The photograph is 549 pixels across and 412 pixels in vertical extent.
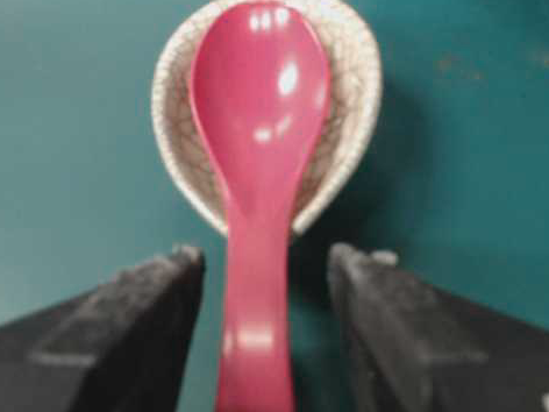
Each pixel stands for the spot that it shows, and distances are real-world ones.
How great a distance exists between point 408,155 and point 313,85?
0.114 ft

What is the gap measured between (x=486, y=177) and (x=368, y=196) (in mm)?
33

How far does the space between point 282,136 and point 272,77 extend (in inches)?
0.82

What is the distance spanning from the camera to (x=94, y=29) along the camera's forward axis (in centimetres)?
26.3

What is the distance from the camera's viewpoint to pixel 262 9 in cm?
21.5

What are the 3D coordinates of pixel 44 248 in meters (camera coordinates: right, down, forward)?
(-0.064, 0.012, 0.211)

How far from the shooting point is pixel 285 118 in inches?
8.06

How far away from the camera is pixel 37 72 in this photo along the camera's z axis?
0.253m

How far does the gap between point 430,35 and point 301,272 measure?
0.096m

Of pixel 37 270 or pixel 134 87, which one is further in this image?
pixel 134 87

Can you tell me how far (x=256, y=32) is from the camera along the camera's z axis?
0.215 metres

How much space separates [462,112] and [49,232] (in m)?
0.124

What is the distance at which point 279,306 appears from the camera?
16.9cm

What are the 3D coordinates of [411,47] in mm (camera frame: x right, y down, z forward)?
(43, -50, 242)

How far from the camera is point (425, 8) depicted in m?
0.252

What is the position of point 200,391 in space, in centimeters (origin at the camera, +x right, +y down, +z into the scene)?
(-1.8, 4.5, 18.1)

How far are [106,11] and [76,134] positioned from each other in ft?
0.188

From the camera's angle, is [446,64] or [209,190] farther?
[446,64]

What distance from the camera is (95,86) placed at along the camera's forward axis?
24.7cm

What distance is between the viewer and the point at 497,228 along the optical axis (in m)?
0.199

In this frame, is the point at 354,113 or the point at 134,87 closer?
the point at 354,113
